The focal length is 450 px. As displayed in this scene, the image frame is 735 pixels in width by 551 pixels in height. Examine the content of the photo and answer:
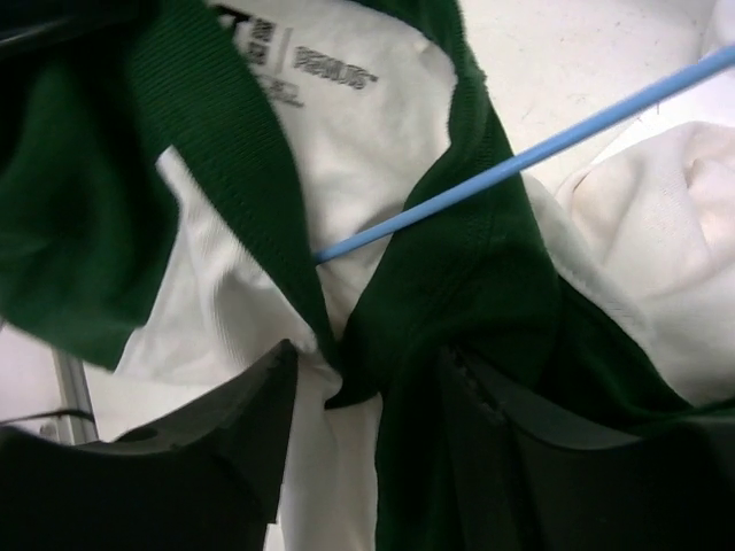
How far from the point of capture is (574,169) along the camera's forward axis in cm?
19.9

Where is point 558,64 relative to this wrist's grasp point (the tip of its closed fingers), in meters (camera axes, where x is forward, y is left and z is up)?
(0.069, -0.098, 0.127)

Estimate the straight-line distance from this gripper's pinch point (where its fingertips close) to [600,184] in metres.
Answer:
0.112

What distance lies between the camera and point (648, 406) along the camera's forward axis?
0.441 ft

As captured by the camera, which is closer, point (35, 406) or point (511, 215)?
point (511, 215)

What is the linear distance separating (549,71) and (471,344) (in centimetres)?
16.3

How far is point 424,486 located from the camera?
0.143 metres

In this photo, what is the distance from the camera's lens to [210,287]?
0.388ft

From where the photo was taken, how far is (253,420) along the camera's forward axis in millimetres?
89

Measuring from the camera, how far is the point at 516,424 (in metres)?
0.076

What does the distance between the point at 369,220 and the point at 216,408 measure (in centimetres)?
6.6

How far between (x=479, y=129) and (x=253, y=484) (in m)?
0.095

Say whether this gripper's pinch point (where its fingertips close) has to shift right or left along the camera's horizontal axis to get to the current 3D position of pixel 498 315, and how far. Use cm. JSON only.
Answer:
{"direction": "right", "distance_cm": 3.9}

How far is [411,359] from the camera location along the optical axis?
13.0cm

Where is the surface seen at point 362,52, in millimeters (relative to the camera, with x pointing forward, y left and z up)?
(121, 0, 61)

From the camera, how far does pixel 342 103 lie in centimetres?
12.3

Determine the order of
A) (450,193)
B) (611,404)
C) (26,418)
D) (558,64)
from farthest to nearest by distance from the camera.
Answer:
(26,418) → (558,64) → (611,404) → (450,193)

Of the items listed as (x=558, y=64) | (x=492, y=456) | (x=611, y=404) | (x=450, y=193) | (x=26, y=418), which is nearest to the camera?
(x=492, y=456)

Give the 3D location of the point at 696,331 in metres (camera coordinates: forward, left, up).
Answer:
(0.145, -0.109, -0.018)

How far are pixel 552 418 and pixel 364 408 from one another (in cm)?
8.6

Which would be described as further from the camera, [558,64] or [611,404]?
[558,64]

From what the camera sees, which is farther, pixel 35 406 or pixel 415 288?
pixel 35 406

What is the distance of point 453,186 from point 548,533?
0.080 metres

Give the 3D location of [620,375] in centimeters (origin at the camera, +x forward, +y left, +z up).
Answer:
(13.5, -7.8, -3.0)

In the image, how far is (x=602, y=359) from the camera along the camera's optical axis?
0.135 meters

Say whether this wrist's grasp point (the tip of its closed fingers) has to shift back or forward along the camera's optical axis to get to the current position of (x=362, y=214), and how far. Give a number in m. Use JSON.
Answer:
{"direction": "back", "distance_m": 0.020}

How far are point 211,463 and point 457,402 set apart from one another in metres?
0.063
